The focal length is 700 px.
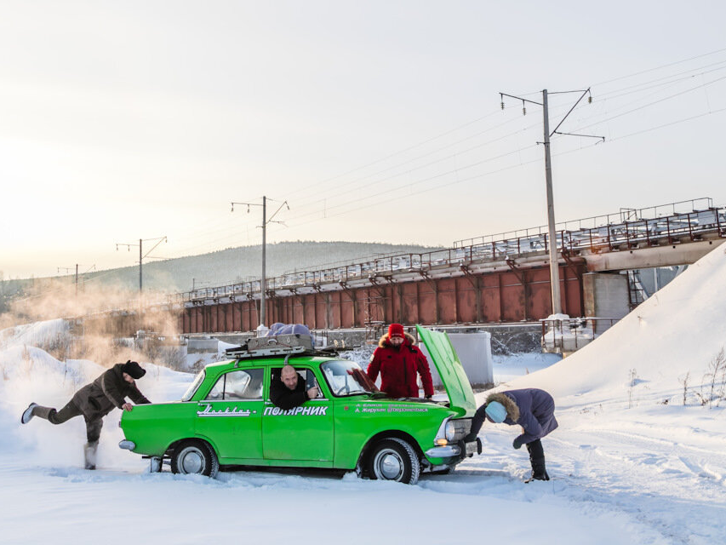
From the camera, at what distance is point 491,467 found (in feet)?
32.6

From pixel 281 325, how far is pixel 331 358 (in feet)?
24.1

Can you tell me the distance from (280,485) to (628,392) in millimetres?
10228

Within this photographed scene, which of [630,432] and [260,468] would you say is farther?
[630,432]

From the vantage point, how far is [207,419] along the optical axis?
9.58 meters

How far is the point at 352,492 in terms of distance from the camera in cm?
793

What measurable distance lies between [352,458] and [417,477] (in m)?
0.87

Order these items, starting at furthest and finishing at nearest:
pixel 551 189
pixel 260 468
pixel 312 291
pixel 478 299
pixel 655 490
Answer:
pixel 312 291
pixel 478 299
pixel 551 189
pixel 260 468
pixel 655 490

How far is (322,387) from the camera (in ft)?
30.0

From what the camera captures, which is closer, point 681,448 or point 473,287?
point 681,448

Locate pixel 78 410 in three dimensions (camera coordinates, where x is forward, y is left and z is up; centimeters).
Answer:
(1095, 445, -217)

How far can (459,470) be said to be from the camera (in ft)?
31.8

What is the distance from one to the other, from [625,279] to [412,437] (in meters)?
23.8

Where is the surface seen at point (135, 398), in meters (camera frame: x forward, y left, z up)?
(10.65, 3.46, -1.91)

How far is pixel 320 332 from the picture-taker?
4508 cm

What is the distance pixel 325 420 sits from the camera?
898 cm

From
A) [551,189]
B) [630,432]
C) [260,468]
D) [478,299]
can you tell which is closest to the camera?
[260,468]

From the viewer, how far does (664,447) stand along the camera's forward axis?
11.1 m

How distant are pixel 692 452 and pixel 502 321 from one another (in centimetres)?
2194

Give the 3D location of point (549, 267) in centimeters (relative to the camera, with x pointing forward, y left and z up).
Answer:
(3062, -806, 20)

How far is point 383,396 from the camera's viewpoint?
9.48m

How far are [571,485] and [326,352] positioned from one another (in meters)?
3.71

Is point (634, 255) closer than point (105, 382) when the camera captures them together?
No
